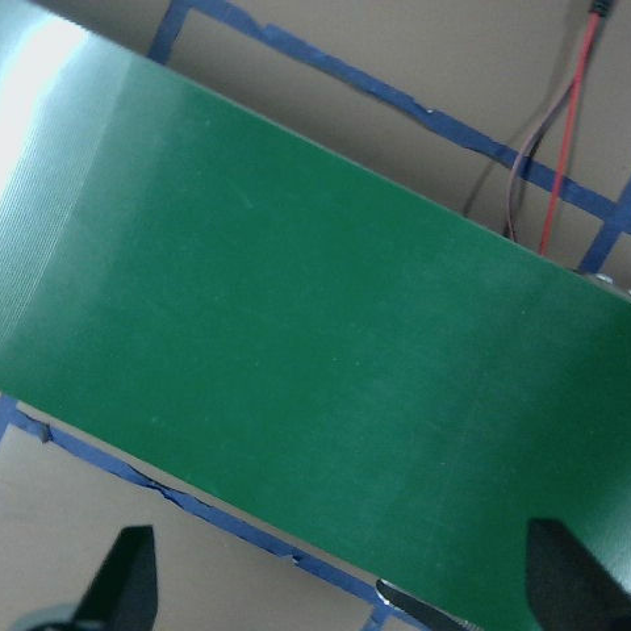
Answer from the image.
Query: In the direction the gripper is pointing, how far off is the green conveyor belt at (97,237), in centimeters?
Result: Approx. 9.1 centimeters
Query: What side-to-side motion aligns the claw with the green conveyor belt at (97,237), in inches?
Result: Left 3.5 inches
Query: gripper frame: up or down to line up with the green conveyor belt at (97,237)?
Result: Up
